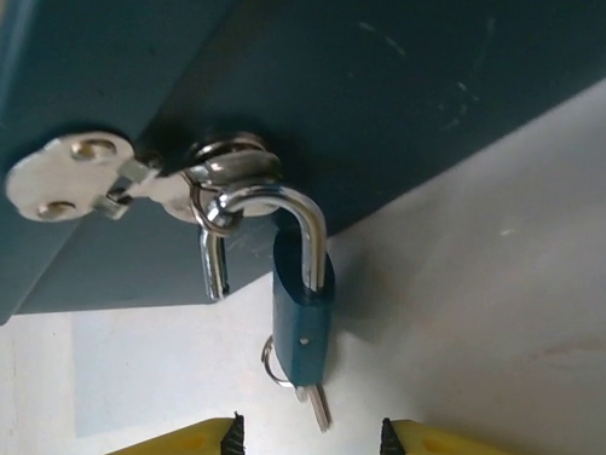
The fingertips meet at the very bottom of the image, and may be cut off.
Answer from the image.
Which way should the end effector shift to line up with the box at <432, 80>, left or right?
Right.
Can you confirm the jaws are lined up with the padlock at <303, 328> to within 4 centimetres?
Yes.
Quick check: fingertips to the key at <317, 407>, along the approach axis, how far? I need it in centimetres.
2 centimetres.
How much up-down offset separates the box at <432, 80> from the TCP's approach line in the tool frame? I need it in centimetres.
Up by 7 centimetres.
